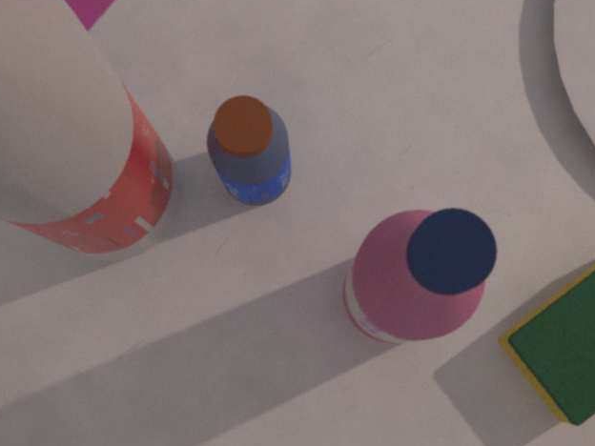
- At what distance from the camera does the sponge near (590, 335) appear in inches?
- 19.4 inches
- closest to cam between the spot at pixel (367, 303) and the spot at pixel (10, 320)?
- the spot at pixel (367, 303)
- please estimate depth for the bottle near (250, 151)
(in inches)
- 16.8 inches
